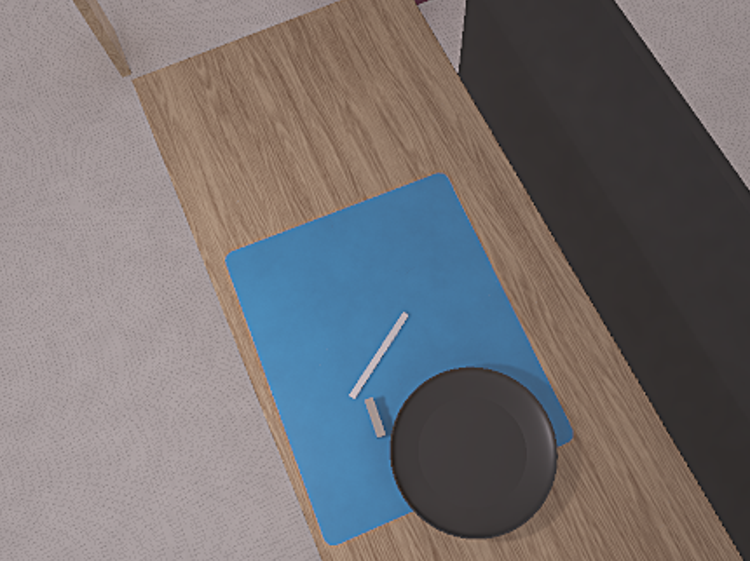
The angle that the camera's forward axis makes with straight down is 19 deg.
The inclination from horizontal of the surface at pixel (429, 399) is 23 deg.
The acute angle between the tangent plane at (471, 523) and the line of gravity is 66 deg.
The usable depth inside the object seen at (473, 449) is 2 cm.
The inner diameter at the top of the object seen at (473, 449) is 24 cm.
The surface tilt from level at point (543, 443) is 26 deg.
